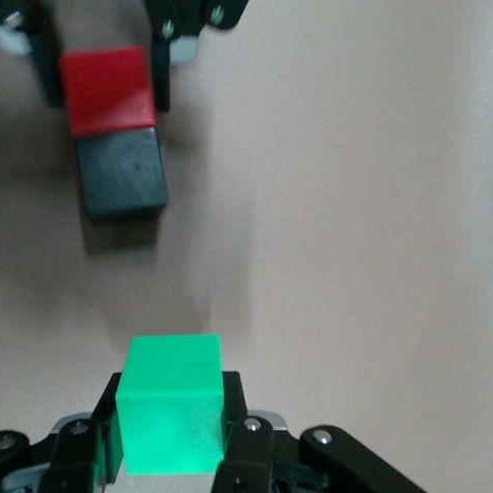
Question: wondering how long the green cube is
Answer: 0.047 m

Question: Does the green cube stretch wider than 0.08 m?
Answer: No

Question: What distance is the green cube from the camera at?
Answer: 0.126 m

